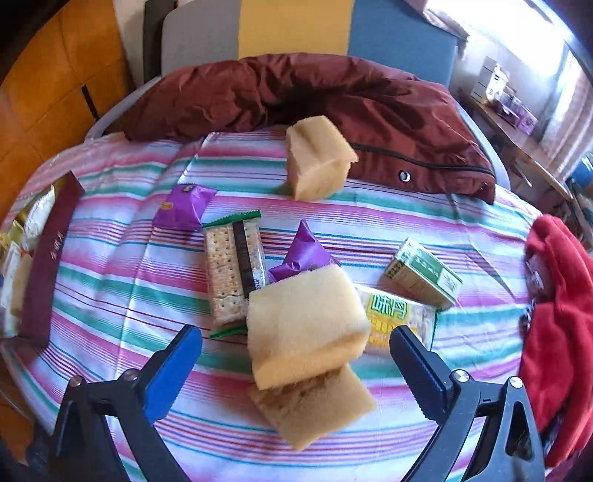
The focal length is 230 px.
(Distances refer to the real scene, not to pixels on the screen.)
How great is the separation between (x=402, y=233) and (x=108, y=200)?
38.8 cm

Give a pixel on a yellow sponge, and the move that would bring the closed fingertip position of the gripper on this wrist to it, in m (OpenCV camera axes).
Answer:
(305, 318), offset (0.004, -0.005, -0.010)

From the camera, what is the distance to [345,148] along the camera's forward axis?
17.5cm

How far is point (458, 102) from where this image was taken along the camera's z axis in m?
0.651

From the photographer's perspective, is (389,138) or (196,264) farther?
(389,138)

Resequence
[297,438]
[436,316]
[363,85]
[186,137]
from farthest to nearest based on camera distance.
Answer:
1. [186,137]
2. [363,85]
3. [436,316]
4. [297,438]

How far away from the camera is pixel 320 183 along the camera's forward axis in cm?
21.1

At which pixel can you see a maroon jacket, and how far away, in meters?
(333, 96), 0.240 meters

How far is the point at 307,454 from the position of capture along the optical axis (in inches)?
4.99

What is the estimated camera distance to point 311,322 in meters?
0.118

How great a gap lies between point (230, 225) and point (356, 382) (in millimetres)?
164

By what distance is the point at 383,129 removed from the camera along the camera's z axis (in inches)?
9.14

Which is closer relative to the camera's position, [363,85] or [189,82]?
[189,82]

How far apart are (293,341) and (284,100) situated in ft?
1.023

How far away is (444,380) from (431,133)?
291mm

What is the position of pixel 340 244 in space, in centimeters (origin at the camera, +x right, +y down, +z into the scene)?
(4.3, -1.4, 21.6)

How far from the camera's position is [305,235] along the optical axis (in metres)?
0.178

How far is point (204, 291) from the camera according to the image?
0.614ft

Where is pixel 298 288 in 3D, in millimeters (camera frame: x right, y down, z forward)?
(2, 17, 137)
